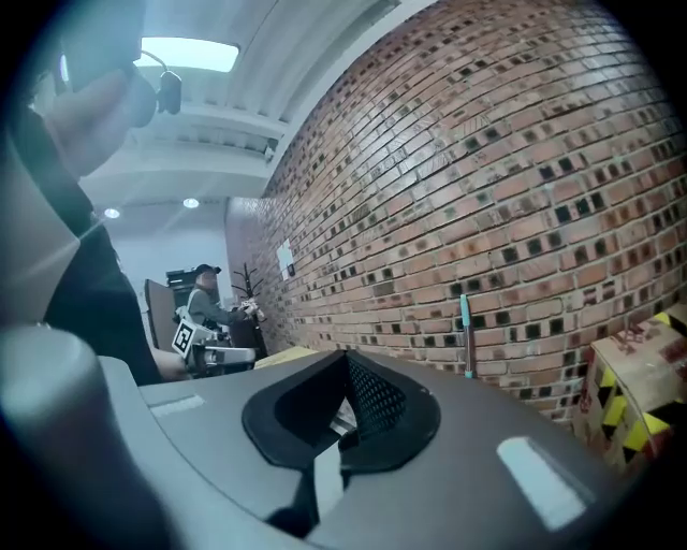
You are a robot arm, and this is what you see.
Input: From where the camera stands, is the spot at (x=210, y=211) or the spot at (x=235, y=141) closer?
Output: The spot at (x=235, y=141).
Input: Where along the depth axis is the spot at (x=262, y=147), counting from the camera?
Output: 58 in.
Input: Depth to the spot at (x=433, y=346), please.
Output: 22 in.
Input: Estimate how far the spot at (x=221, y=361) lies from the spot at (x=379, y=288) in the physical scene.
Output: 24 in.
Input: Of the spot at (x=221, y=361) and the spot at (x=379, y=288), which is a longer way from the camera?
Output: The spot at (x=379, y=288).
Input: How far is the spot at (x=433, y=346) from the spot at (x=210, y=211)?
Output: 245 in.
